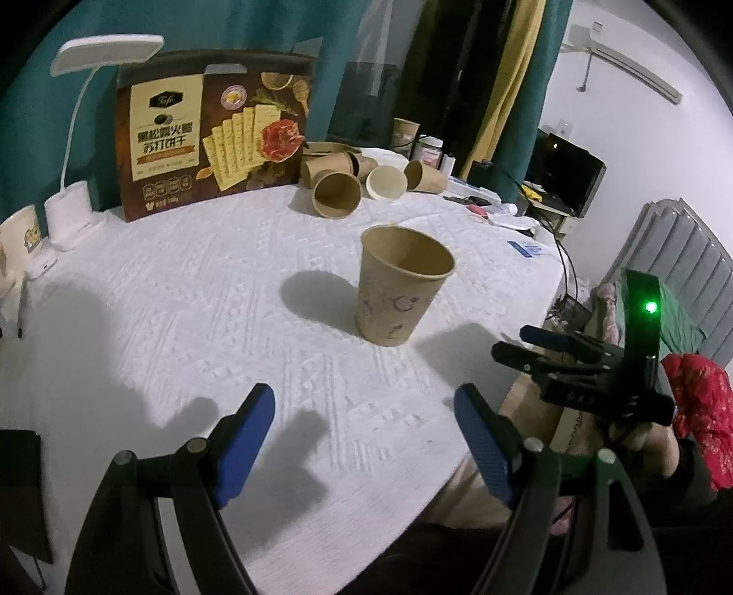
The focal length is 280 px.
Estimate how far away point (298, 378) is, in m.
0.204
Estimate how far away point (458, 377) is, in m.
0.236
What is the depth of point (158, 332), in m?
0.197
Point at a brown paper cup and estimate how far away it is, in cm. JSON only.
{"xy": [337, 191], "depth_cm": 41.3}
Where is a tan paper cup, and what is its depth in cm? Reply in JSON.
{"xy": [398, 304], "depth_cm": 20.7}
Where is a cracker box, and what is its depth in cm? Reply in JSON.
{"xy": [207, 122], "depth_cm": 30.1}
